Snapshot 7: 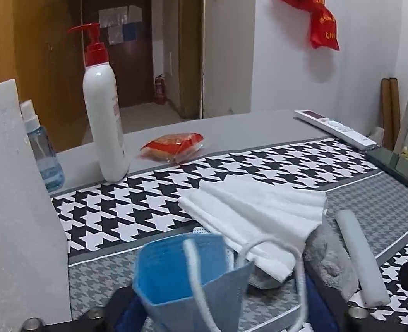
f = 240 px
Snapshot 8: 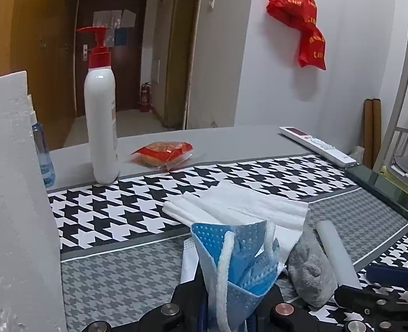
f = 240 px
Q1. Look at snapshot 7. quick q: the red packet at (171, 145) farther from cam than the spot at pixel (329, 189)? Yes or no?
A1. Yes.

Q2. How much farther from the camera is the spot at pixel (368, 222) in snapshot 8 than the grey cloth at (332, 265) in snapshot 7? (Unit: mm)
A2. 120

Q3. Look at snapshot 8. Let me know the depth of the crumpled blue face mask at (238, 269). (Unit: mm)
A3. 78

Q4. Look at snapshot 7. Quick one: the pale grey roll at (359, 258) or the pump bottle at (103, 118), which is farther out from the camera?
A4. pump bottle

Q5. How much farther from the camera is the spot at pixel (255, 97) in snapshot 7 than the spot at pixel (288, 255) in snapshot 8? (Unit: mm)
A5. 1153

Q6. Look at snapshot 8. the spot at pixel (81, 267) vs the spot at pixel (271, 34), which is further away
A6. spot at pixel (271, 34)

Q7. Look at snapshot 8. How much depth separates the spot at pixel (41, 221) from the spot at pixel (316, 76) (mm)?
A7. 1312

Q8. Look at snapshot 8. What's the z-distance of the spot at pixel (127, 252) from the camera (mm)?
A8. 196

